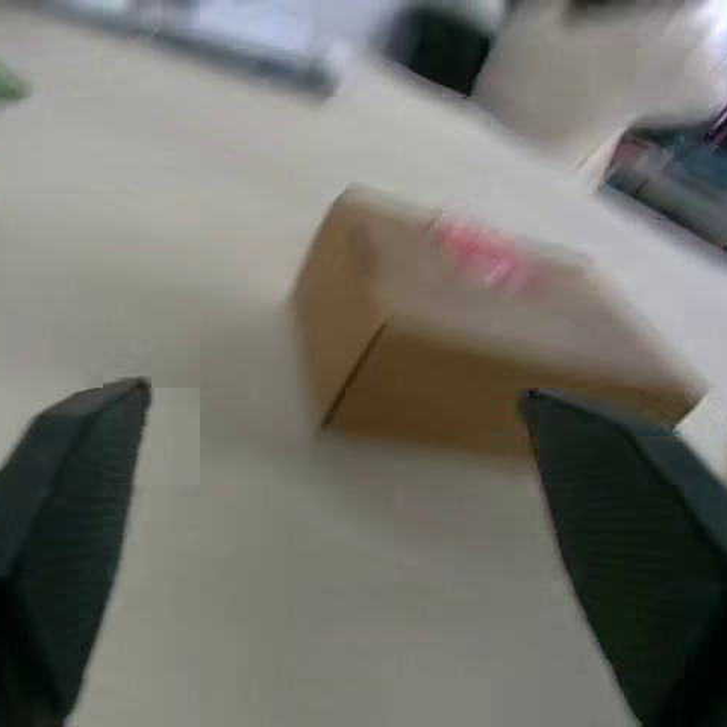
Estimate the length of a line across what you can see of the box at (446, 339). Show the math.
Real size ≈ 15.5 cm
Edge pixels: (295, 293), (686, 413)
Size in the image = √((686 − 295)² + (413 − 293)²) = 409 px
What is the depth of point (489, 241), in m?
0.259
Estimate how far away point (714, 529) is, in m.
0.061
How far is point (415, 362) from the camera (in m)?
0.192
